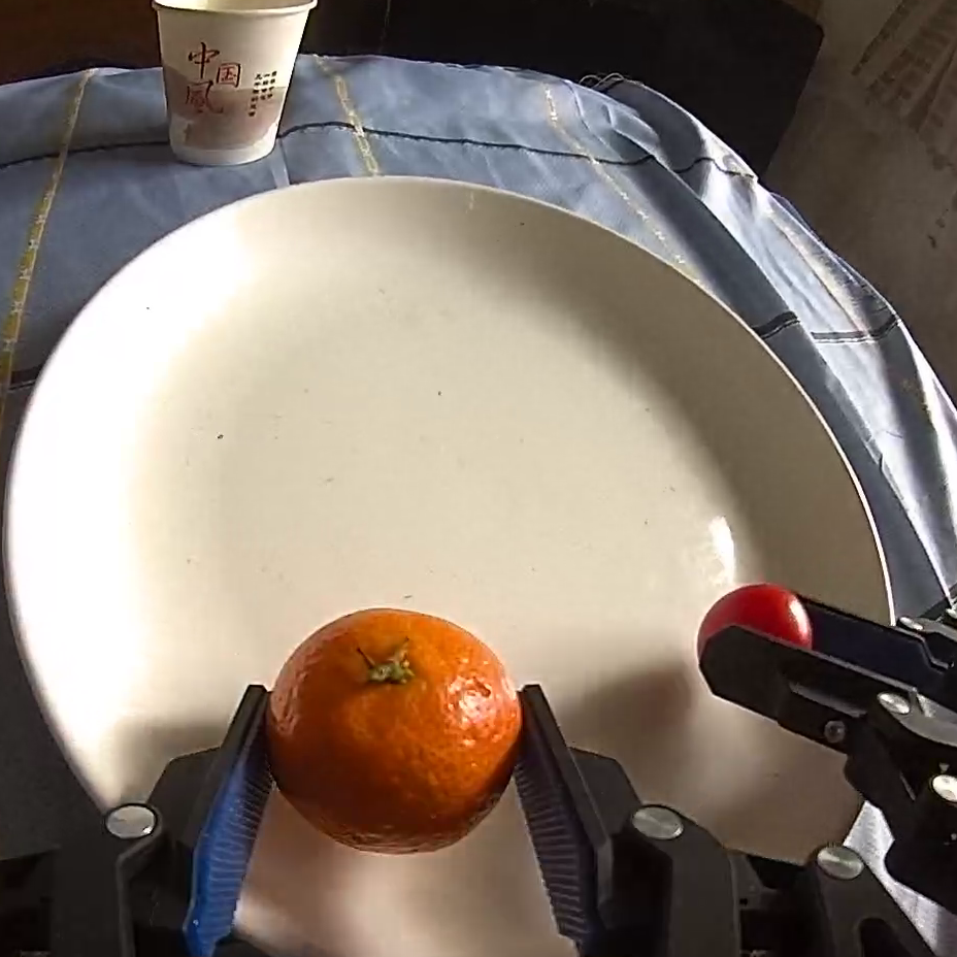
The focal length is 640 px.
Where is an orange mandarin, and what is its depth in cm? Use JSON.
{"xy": [394, 729], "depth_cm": 9.4}
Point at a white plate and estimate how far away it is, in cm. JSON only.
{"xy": [402, 363], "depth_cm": 19.9}
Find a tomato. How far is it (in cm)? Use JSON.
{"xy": [763, 611], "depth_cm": 13.7}
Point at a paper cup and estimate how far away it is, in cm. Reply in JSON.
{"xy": [234, 74], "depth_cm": 21.0}
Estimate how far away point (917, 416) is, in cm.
27.1
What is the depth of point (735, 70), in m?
0.891
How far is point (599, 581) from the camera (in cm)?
17.8
